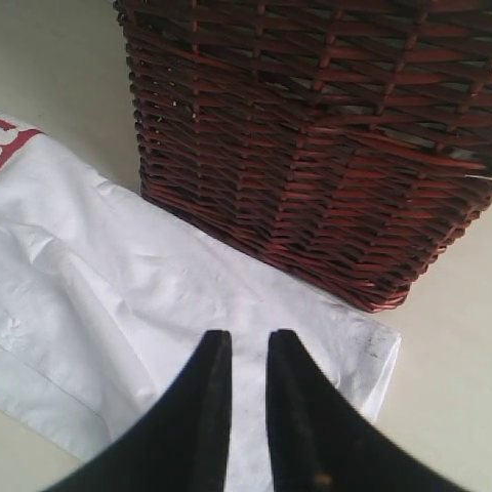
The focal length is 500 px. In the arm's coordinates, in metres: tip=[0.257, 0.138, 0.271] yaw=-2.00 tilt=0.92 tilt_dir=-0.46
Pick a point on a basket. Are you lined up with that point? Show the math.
Basket: pixel (334, 137)
Spot straight below the gripper: (224, 488)
Offset right in the image ≈ 0.061 m
Offset up in the image ≈ 0.184 m
Image right, in the arm's axes = (cos(yaw), sin(yaw)) = (cos(-2.00), sin(-2.00)) = (-0.416, -0.909)
Image up, in the arm's axes = (-sin(yaw), cos(yaw)) = (0.909, -0.416)
Move = offset right × image right + offset up × image up = 0.061 × (-0.416, -0.909) + 0.184 × (0.909, -0.416) = (0.142, -0.132) m
Goal = tip + move = (0.257, 0.138) + (0.142, -0.132) = (0.399, 0.006) m
Distance to move = √(0.142² + (-0.132)²) = 0.194 m
Lined up (within 0.02 m)? 0.194 ≥ 0.02, so no
